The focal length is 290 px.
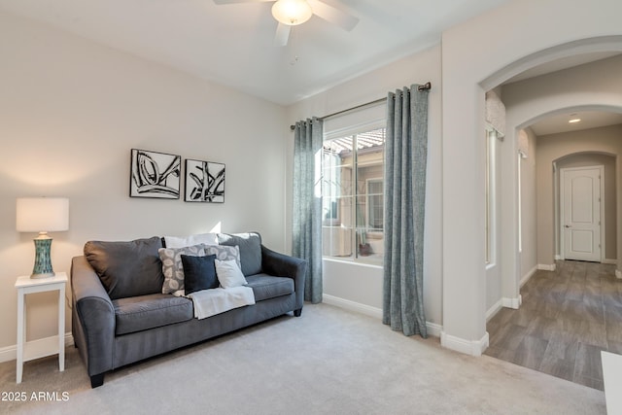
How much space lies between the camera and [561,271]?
614 cm

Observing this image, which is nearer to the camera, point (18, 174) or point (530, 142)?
point (18, 174)

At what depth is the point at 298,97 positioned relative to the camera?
432 centimetres

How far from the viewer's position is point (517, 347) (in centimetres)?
271

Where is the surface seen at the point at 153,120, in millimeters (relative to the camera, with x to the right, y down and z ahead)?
(-1773, -982, 3262)

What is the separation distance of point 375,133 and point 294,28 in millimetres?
1506

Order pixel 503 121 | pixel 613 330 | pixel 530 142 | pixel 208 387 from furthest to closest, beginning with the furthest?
pixel 530 142, pixel 503 121, pixel 613 330, pixel 208 387

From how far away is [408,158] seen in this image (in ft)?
10.0

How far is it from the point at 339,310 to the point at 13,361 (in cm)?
312

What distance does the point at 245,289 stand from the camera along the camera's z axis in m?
2.92

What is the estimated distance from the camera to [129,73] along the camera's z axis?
3.11 meters

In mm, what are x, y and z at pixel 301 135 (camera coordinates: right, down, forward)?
(-134, -1046, 4227)

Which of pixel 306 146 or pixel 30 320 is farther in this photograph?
pixel 306 146

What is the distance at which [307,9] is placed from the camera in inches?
79.9

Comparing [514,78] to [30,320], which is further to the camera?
[514,78]

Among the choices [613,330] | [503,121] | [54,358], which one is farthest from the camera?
[503,121]

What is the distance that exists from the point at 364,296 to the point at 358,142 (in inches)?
77.2

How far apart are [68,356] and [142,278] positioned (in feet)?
2.72

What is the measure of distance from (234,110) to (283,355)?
123 inches

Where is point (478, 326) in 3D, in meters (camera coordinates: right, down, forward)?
(1.47, 1.04, 2.55)

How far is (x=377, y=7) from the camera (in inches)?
95.5

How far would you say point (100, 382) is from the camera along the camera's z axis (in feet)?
6.77

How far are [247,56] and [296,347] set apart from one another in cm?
303
